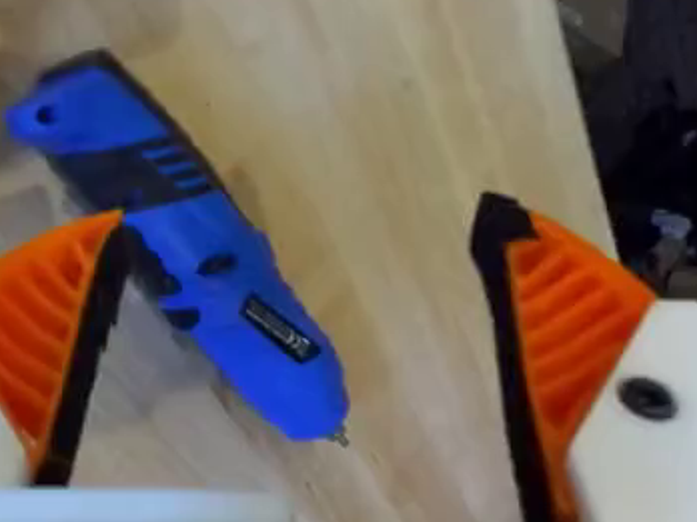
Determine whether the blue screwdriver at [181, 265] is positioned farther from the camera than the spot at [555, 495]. Yes
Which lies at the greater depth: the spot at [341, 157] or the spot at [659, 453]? It would be the spot at [341, 157].
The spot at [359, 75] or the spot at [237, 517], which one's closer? the spot at [237, 517]
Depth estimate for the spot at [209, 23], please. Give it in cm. 30.4 centimetres or so.
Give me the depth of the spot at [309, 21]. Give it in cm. Roughly 34.3 centimetres from the viewpoint.
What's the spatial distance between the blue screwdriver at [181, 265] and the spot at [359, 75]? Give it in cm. They're about 17.2 centimetres apart.
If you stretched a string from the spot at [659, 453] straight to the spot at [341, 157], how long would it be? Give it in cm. Around 27.5 centimetres.
